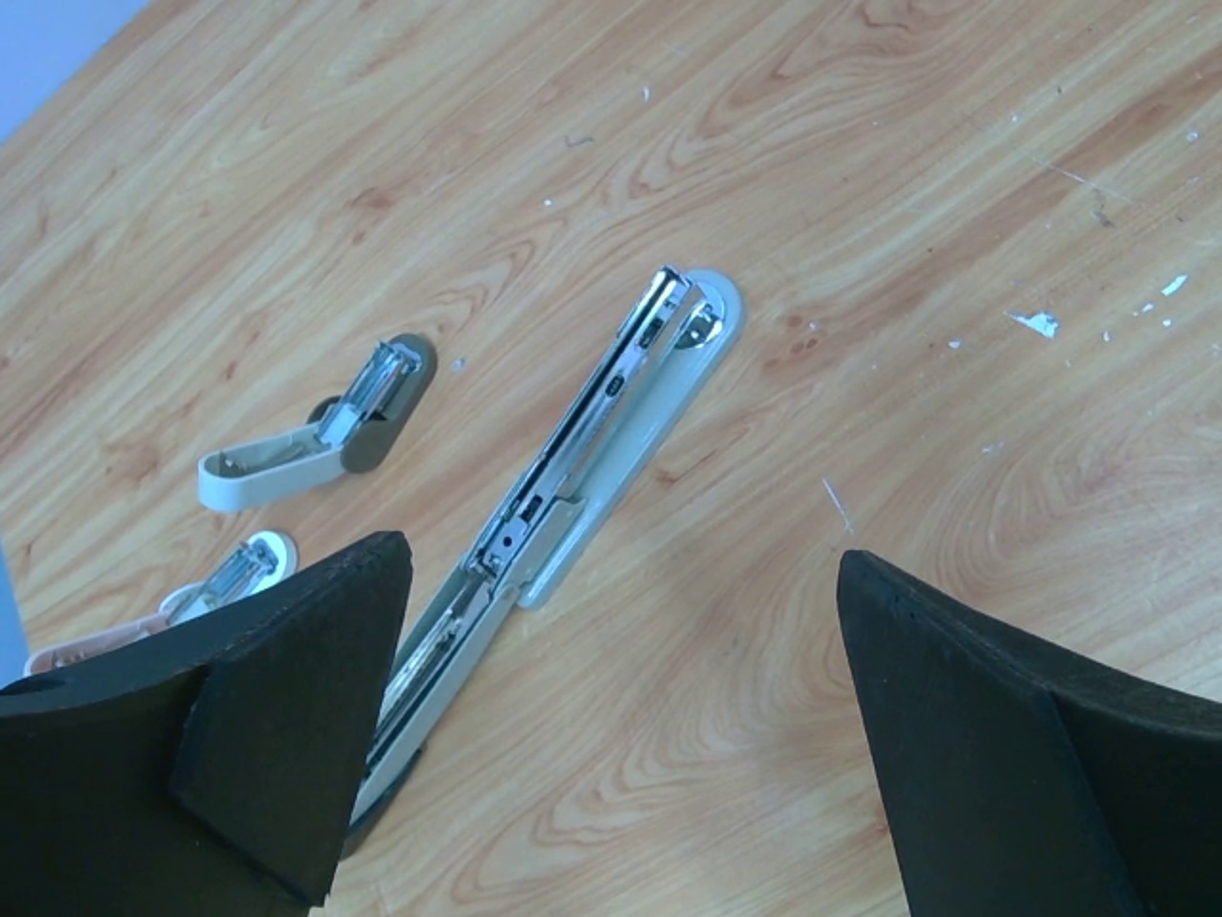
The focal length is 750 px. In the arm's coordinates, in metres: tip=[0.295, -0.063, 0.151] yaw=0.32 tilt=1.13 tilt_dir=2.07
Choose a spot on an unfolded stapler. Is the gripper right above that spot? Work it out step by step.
Unfolded stapler: at (575, 461)
Spot straight below the gripper: (753, 597)
Offset right in the image ≈ -0.061 m
Offset up in the image ≈ 0.049 m
Image right, in the arm's axes = (cos(yaw), sin(yaw)) = (cos(0.32), sin(0.32)) = (0.949, 0.315)
Image up, in the arm's axes = (-sin(yaw), cos(yaw)) = (-0.315, 0.949)
Move = offset right × image right + offset up × image up = -0.061 × (0.949, 0.315) + 0.049 × (-0.315, 0.949) = (-0.073, 0.027) m
Goal = tip + move = (0.295, -0.063) + (-0.073, 0.027) = (0.222, -0.036) m
Length of the move = √((-0.073)² + 0.027²) = 0.078 m
Lined up (within 0.02 m)? 0.078 ≥ 0.02, so no
